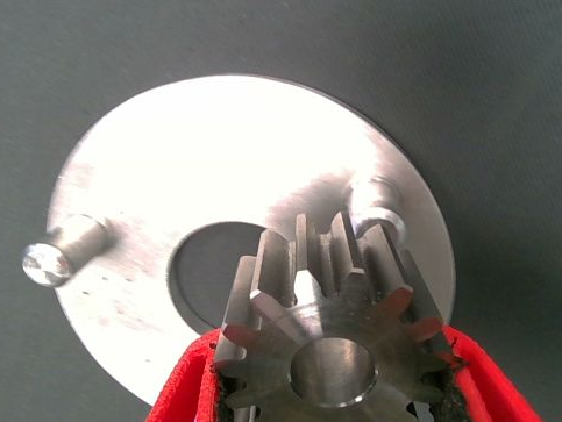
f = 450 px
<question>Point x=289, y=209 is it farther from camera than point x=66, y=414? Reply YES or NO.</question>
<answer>NO</answer>
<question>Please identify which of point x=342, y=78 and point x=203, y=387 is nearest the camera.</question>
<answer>point x=203, y=387</answer>
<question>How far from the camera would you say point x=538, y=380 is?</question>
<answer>0.155 m</answer>
